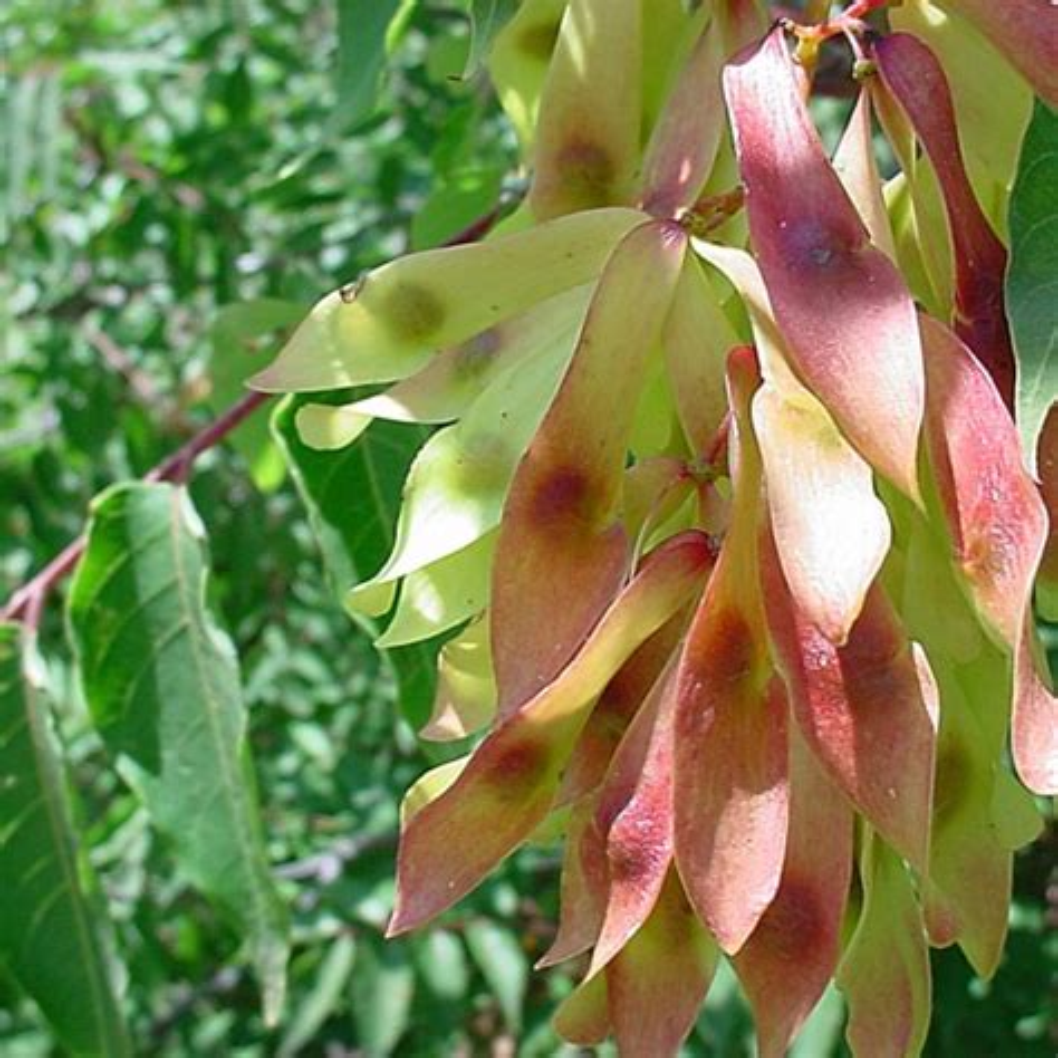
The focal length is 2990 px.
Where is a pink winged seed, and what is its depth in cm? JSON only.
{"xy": [733, 719], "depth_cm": 18.6}
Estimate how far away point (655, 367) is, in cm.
20.6
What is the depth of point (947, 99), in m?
0.207
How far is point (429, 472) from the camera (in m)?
0.209
